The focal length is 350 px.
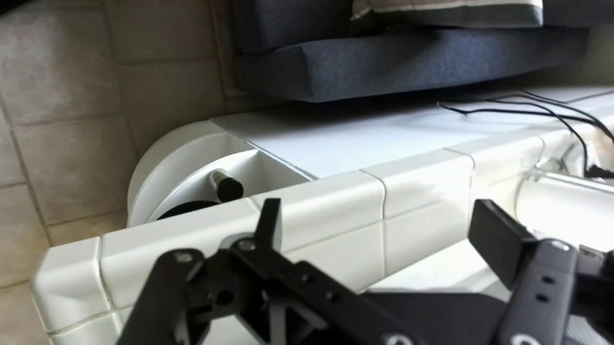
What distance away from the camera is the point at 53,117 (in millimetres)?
1014

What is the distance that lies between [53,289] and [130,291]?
0.058m

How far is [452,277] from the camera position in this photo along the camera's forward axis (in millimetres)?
437

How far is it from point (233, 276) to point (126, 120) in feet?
3.738

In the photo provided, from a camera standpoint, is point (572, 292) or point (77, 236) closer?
point (572, 292)

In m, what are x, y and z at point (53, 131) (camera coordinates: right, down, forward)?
(-0.736, -0.125, 1.023)

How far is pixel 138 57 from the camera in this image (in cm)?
106.5

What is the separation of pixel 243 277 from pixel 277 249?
0.106 feet

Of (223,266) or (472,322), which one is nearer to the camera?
(472,322)

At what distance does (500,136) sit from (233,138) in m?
0.566

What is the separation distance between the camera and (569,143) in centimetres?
56.9

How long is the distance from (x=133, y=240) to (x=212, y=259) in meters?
0.252

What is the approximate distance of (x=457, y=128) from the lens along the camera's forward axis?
702mm

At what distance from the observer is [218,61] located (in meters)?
1.160

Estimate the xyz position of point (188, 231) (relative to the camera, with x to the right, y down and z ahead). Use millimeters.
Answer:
(-115, 55, 338)

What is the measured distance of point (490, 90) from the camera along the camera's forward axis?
102.1cm

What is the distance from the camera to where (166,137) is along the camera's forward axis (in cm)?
107.1

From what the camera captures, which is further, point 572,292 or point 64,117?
point 64,117

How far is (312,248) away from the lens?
0.401 metres

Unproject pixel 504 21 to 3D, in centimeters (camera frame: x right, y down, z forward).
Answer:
(35.7, -27.7, 64.0)

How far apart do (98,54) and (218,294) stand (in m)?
1.143

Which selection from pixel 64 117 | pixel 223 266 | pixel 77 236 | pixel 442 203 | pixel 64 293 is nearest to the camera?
pixel 223 266

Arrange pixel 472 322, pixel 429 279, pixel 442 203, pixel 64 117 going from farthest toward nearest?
1. pixel 64 117
2. pixel 442 203
3. pixel 429 279
4. pixel 472 322
